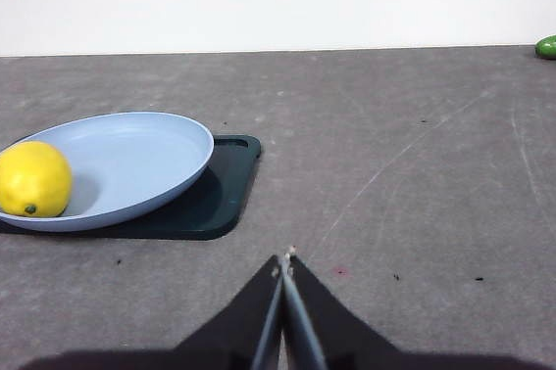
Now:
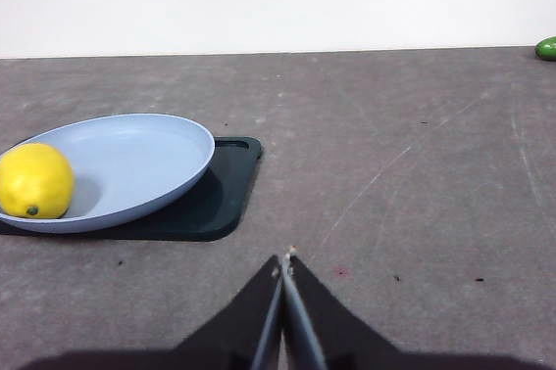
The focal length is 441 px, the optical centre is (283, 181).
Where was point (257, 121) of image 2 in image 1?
[256, 120]
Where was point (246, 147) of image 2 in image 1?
[246, 145]
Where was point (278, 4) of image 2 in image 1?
[278, 2]
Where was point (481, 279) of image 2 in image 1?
[481, 278]
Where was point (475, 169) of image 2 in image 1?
[474, 168]
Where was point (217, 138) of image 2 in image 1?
[216, 136]
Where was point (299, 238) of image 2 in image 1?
[299, 237]
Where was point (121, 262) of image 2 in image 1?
[119, 261]
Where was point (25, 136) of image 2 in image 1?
[24, 134]
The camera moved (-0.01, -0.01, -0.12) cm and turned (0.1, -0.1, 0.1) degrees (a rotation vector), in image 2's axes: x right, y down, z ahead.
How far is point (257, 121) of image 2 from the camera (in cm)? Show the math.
Match in image 1: (256, 120)
Lens distortion: small
Without the rotation = (256, 120) rotated by (-0.1, 0.1, -0.1) degrees = (257, 121)
Disparity in x = 257 - 257 = 0 px, too small to triangulate
Depth by eye: about 52.6 cm
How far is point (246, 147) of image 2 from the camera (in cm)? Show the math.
Match in image 1: (246, 145)
Lens distortion: small
Without the rotation = (246, 145) rotated by (-0.1, 0.1, -0.1) degrees = (247, 146)
Disparity in x = 247 - 246 = 1 px, too small to triangulate
Depth by eye: about 45.9 cm
